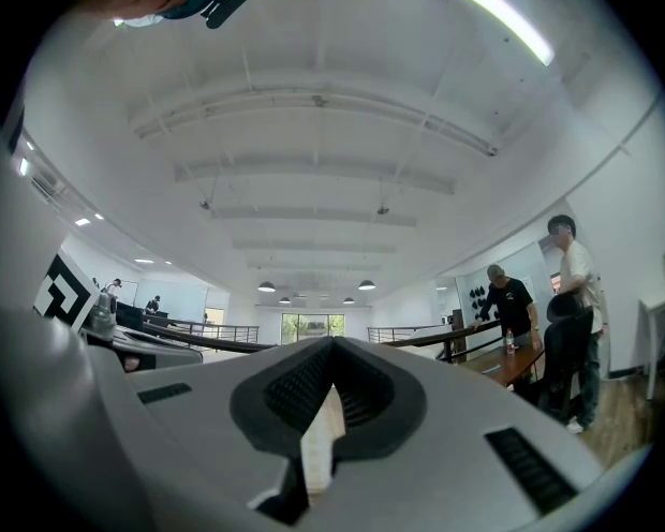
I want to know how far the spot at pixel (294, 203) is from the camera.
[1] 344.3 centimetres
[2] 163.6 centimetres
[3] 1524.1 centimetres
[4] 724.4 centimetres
1

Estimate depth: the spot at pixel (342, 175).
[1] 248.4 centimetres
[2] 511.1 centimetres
1

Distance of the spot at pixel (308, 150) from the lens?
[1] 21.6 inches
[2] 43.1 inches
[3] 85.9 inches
3

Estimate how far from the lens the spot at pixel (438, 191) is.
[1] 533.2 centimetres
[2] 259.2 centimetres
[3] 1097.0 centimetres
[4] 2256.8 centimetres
2

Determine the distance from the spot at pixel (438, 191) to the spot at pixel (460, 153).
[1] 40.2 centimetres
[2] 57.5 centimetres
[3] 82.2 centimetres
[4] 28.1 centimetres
3

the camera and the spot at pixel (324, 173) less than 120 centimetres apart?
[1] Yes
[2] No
2

